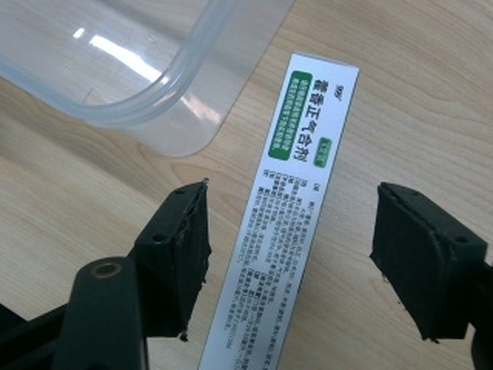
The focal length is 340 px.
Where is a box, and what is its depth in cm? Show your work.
Location: (284, 215)
Edge pixels: (245, 209), (315, 228)
Apparent size = √((315 - 245)² + (228 - 209)²) = 73 px
Actual size ≈ 2.7 cm
Distance = focal length × actual size / apparent size = 340 × 2.7 / 73 = 12.6 cm
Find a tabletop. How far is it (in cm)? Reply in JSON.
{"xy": [475, 93], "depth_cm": 22.2}
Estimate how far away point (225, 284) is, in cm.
12.4
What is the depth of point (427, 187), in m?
0.216
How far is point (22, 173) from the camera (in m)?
0.227
